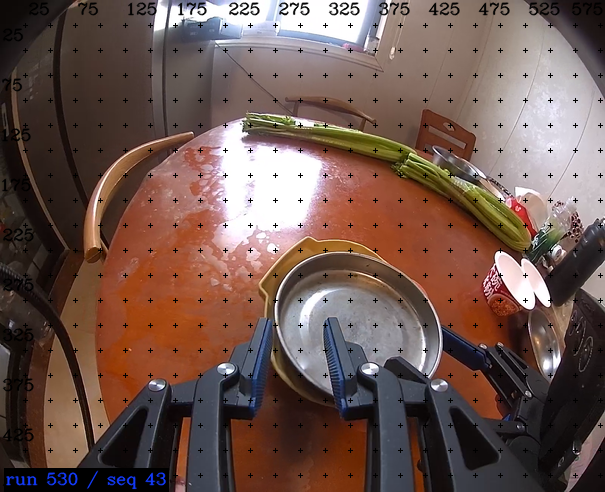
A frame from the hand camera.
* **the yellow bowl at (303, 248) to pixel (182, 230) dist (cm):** 15
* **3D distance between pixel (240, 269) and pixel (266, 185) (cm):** 16
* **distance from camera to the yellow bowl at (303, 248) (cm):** 20
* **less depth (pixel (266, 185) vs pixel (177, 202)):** pixel (177, 202)
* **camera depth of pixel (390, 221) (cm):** 33
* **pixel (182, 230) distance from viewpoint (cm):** 24
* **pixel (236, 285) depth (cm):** 22
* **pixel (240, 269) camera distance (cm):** 23
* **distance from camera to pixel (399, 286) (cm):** 20
